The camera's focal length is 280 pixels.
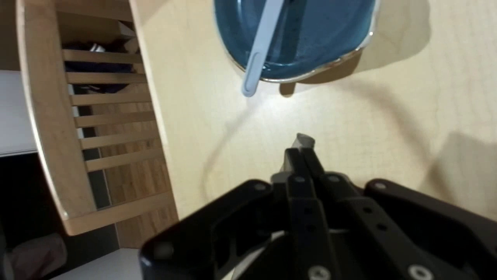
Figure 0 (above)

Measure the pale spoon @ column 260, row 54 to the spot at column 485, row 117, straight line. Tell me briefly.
Just about 200 mm.
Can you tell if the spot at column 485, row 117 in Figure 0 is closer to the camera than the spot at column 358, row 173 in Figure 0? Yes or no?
Yes.
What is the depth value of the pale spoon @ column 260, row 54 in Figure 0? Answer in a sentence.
It's roughly 293 mm from the lens.
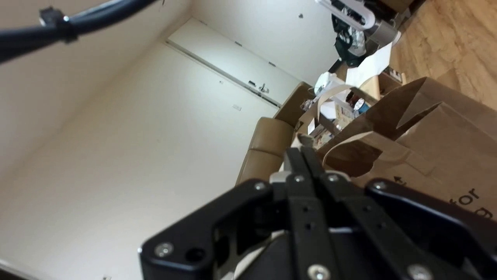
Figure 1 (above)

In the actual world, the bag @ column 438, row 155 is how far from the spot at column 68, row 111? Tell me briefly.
Around 4216 mm, point to point.
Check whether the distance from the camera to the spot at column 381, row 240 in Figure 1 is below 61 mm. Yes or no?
No.
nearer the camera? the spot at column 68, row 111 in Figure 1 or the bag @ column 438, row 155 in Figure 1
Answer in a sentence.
The bag @ column 438, row 155 in Figure 1 sits closer.
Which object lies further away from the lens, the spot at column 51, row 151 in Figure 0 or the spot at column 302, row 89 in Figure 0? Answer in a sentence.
The more distant is the spot at column 51, row 151 in Figure 0.
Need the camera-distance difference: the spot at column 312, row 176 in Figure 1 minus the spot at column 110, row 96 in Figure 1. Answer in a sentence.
Depth difference is -4028 mm.
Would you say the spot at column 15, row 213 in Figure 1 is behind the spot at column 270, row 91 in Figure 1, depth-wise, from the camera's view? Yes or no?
No.
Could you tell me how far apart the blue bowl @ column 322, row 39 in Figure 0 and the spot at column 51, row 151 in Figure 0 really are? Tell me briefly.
Estimated: 509 mm.
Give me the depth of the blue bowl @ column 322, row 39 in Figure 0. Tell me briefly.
Somewhere near 283 mm.
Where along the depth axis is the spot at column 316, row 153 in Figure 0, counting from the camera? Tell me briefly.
Roughly 314 mm from the viewpoint.
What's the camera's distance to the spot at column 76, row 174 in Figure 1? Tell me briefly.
About 3542 mm.
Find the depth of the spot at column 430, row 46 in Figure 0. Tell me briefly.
Estimated at 239 mm.
